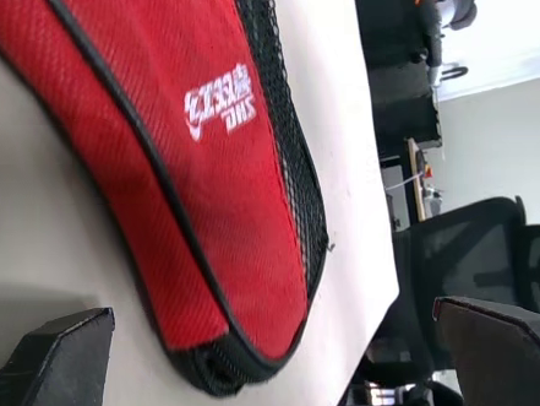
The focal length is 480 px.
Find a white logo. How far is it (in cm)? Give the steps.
Location: (227, 96)
Opposite edges: (208, 82), (234, 129)
Apparent span = √((234 - 208)² + (129 - 82)²) = 54 px
Real span ≈ 1.4 cm
Depth = focal length · real span / apparent span = 480 · 1.4 / 54 = 12.4 cm
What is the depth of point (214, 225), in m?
0.122
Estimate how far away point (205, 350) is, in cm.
12.3
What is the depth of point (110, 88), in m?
0.094
